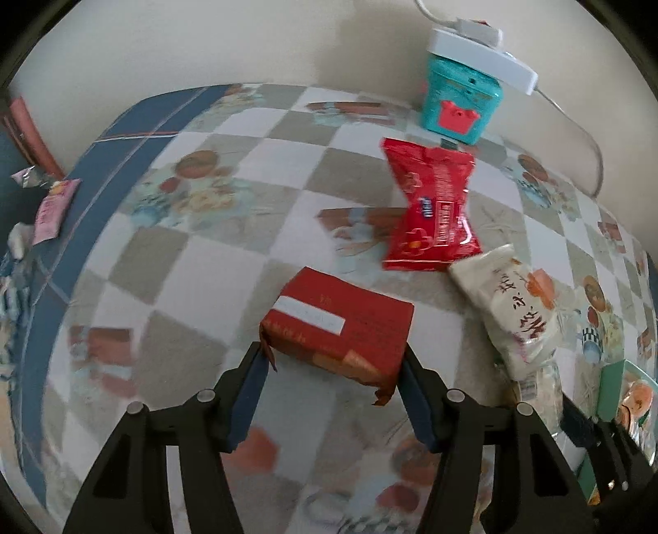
The camera is separated from the dark red snack pack at [341, 328] by 11 centimeters.
The camera is separated from the bright red snack bag at [432, 214] by 13 centimeters.
The camera is separated from the surface at [410, 451] by 11 centimeters.
The camera is separated from the surface at [289, 484] by 11 centimeters.
The camera is separated from the surface at [223, 136] by 22 centimeters.
The camera is separated from the surface at [371, 435] by 12 centimeters.
Measured point to point, the bright red snack bag at [432, 214] and the surface at [289, 484] are 17 centimeters apart.
Of the surface at [180, 135] and the surface at [502, 284], the lower depth value goes to the surface at [502, 284].
